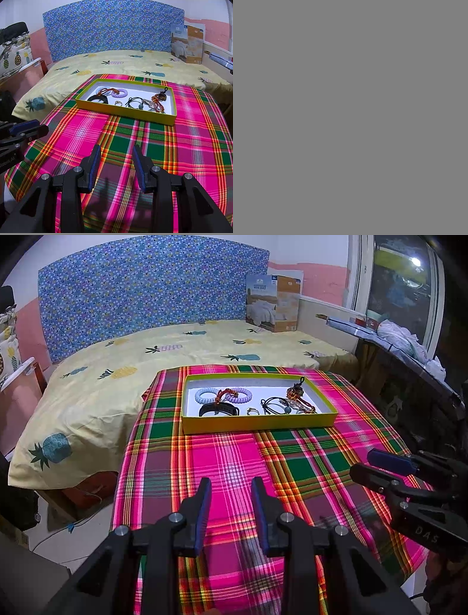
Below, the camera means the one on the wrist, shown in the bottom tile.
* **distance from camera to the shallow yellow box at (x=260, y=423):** 28.5 cm.
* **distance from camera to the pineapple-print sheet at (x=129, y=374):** 59.8 cm.
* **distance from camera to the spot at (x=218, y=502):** 19.6 cm.
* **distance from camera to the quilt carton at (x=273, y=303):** 119.7 cm.
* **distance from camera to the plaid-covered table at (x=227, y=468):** 23.3 cm.
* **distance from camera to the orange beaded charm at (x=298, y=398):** 36.6 cm.
